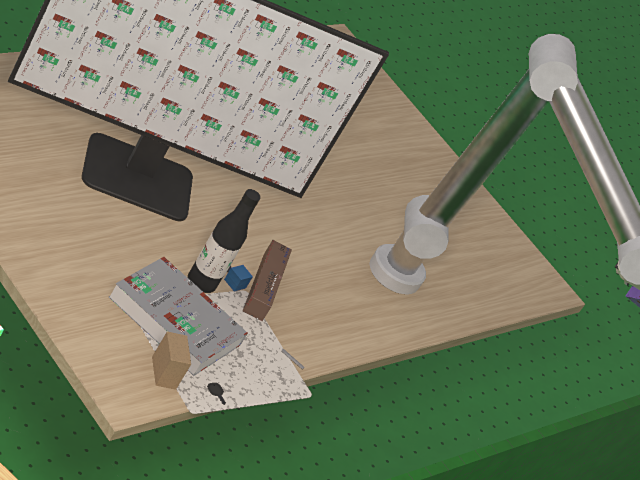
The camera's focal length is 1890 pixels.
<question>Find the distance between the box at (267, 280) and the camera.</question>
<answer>The depth is 3.58 metres.</answer>
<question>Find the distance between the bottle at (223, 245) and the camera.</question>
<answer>The depth is 3.47 metres.</answer>
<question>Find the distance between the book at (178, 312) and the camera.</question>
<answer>The depth is 3.41 metres.</answer>
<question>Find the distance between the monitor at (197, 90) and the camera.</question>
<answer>The depth is 3.55 metres.</answer>
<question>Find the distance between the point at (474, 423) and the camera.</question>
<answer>The depth is 4.66 metres.</answer>
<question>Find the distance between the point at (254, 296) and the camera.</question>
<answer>The depth is 3.53 metres.</answer>
